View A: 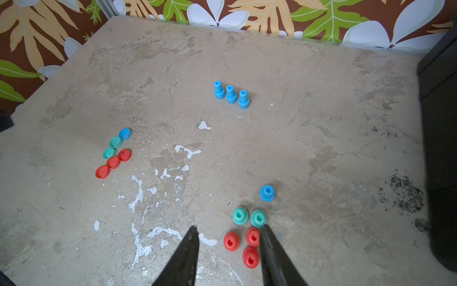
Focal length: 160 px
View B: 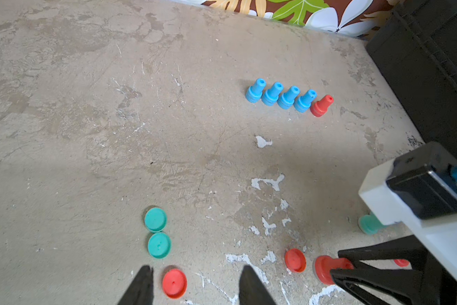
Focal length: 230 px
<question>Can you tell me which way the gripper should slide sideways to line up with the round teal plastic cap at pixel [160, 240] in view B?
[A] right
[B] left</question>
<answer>[B]</answer>
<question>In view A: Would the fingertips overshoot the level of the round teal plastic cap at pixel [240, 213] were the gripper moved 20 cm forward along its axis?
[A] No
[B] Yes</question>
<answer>[B]</answer>
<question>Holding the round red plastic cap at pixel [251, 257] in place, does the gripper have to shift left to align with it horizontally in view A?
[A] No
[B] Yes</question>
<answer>[A]</answer>
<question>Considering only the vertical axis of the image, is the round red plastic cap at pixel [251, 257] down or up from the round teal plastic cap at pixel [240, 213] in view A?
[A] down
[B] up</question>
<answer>[A]</answer>
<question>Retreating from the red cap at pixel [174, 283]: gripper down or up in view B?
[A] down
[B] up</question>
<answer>[B]</answer>
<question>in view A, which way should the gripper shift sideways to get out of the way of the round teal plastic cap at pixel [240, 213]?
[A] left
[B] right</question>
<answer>[A]</answer>
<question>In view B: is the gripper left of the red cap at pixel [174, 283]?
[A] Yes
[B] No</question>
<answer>[B]</answer>
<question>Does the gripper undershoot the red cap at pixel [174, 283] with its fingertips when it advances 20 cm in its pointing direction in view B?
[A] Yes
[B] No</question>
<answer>[B]</answer>
